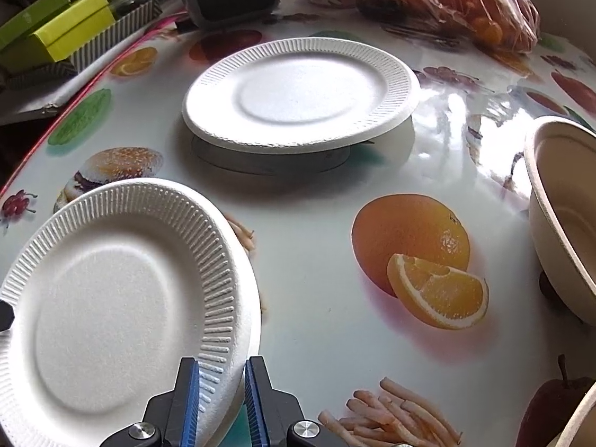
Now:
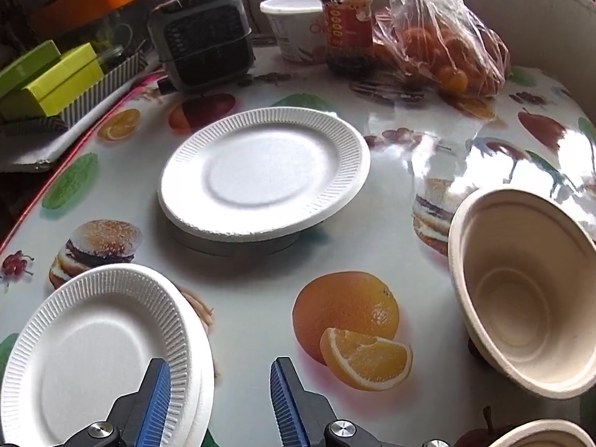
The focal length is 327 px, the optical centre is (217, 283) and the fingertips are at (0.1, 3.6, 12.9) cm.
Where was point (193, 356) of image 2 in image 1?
[239, 284]
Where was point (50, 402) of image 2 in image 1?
[46, 351]
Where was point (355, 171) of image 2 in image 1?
[406, 93]
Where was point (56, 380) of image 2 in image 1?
[55, 323]
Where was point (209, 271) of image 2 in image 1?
[247, 190]
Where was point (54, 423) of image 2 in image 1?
[51, 377]
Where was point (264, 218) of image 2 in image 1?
[308, 133]
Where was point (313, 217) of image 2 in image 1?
[366, 132]
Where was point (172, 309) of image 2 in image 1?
[208, 227]
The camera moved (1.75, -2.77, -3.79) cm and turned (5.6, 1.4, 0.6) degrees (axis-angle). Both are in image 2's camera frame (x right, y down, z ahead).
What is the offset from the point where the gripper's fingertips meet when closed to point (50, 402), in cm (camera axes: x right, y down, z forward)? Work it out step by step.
Match in image 1: (46, 351)
Lens distortion: too large to triangulate
Estimated depth ≈ 20.1 cm
Right of the camera ≈ -11.9 cm
Down from the camera ≈ 8.5 cm
From the fingertips = (right, down, depth) − fingertips = (-11.9, 8.5, 20.1) − (0.1, 3.6, 12.9) = (-12.0, 4.9, 7.2) cm
Would the fingertips close on that exact spot? no
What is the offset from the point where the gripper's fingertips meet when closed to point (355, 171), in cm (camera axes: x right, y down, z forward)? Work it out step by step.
Match in image 1: (406, 93)
Lens distortion: too large to triangulate
Estimated depth ≈ 21.2 cm
Right of the camera ≈ 10.0 cm
Down from the camera ≈ -8.1 cm
From the fingertips = (right, down, depth) − fingertips = (10.0, -8.1, 21.2) − (0.1, 3.6, 12.9) = (9.9, -11.7, 8.3) cm
Would the fingertips close on that exact spot? no
